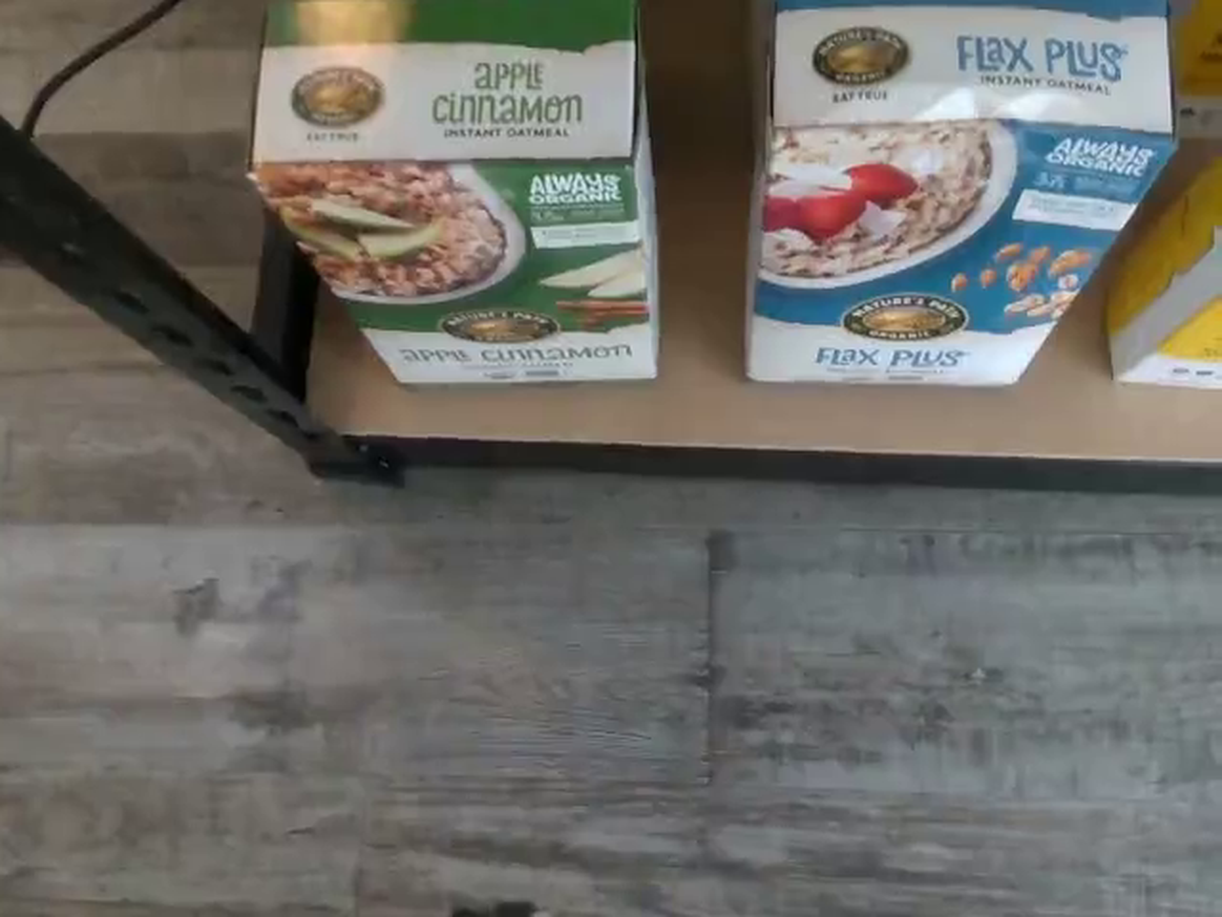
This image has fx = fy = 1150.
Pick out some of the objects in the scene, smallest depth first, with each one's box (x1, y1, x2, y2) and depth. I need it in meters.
- green oatmeal box: [250, 0, 657, 384]; 0.366 m
- blue oatmeal box: [748, 0, 1174, 386]; 0.386 m
- yellow box: [1107, 160, 1222, 388]; 0.480 m

